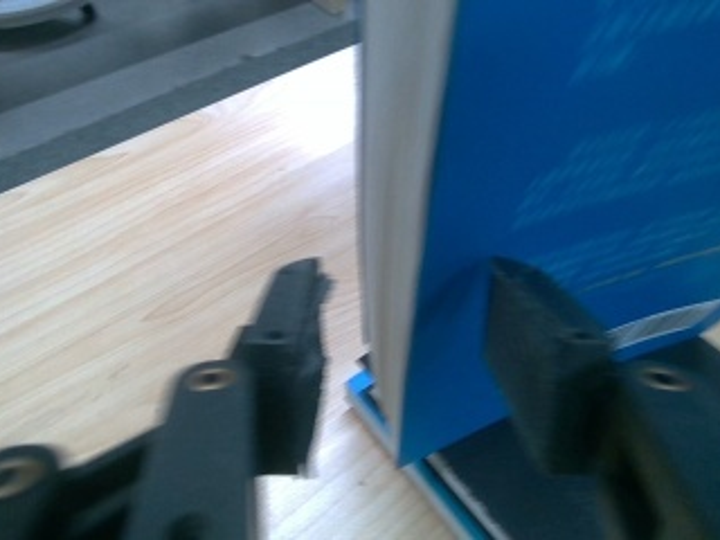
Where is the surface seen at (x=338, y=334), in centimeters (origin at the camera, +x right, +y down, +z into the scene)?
(-1.4, 4.2, 32.2)

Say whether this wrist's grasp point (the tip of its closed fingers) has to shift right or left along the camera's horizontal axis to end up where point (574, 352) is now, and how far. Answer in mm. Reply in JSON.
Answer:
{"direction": "right", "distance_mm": 25}

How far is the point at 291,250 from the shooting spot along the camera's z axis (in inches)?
14.27

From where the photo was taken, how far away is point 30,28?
163.4 centimetres

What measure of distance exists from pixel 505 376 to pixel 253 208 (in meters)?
0.32

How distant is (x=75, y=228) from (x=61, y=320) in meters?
0.08

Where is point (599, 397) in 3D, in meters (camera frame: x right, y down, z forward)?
(0.037, 0.020, 0.076)

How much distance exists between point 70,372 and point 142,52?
1.56 metres

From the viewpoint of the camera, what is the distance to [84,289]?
0.34m

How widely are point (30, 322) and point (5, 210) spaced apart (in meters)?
0.12

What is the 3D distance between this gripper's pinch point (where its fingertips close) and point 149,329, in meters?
0.26

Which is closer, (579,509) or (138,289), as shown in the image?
(579,509)

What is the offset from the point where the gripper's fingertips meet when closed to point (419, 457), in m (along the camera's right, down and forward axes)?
(0.020, 0.081, 0.116)

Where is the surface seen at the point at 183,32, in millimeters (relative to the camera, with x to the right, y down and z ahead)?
(-597, -804, 1637)

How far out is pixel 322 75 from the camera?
491mm

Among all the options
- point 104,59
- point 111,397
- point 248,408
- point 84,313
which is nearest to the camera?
point 248,408

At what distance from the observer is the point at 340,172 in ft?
1.35

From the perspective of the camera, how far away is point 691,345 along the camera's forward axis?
250 mm

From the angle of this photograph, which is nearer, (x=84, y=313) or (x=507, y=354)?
(x=507, y=354)

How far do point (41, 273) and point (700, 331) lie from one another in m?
0.42

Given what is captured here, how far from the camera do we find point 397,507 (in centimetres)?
26.1

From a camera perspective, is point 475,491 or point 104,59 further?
point 104,59

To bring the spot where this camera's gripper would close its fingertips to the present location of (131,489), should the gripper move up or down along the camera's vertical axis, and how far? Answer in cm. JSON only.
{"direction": "down", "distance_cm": 2.2}

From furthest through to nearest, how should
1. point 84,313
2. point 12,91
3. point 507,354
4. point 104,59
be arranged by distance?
1. point 104,59
2. point 12,91
3. point 84,313
4. point 507,354

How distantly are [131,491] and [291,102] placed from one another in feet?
1.46

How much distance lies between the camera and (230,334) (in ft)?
1.05

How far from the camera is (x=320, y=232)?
37.2 centimetres
